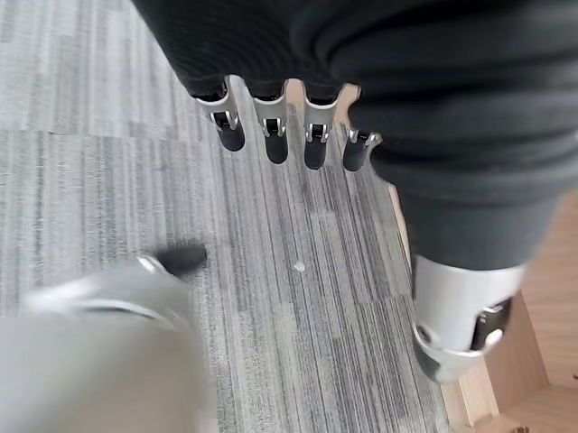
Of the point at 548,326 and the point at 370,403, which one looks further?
the point at 548,326

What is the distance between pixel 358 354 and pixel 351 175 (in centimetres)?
48.1

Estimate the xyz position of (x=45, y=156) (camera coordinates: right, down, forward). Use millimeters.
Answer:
(-484, -146, 549)

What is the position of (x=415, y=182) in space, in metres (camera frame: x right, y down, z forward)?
(0.027, -0.011, 0.063)

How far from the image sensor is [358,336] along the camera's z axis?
68.9 centimetres

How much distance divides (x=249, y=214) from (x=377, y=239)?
0.364m

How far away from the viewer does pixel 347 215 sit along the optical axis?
0.776 meters

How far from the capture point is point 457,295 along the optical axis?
7.3cm

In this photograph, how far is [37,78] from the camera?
581mm

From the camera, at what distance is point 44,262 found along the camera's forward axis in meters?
0.505

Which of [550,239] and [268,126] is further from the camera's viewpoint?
[550,239]

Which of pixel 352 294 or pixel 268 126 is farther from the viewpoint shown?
pixel 352 294

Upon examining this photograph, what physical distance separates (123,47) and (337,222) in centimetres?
66.7

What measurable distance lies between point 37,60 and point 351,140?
780mm

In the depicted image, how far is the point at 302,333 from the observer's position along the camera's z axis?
0.639 metres

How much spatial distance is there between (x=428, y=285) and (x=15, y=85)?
0.830 meters

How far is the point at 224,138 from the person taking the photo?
0.524ft

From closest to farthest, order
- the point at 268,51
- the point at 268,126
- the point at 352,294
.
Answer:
the point at 268,51, the point at 268,126, the point at 352,294

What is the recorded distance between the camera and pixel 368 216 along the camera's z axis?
2.631 feet

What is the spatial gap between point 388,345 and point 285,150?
67.0 cm

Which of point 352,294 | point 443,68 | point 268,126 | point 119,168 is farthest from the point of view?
point 352,294

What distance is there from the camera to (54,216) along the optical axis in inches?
20.79

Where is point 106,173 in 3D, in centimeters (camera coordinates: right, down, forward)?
(-38.8, -12.0, 58.4)
